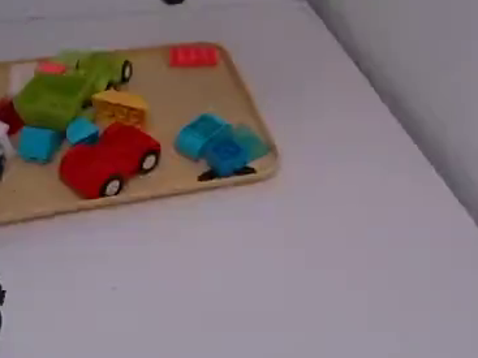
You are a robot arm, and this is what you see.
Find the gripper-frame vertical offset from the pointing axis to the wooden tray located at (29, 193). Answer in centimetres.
21.4 cm down.
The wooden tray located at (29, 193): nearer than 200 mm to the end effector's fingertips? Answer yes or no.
No.
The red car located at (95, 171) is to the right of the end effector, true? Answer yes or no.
No.
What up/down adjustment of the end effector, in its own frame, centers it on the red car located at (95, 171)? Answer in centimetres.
19.1 cm down.
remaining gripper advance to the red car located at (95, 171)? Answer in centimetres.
Approx. 33.8 cm.
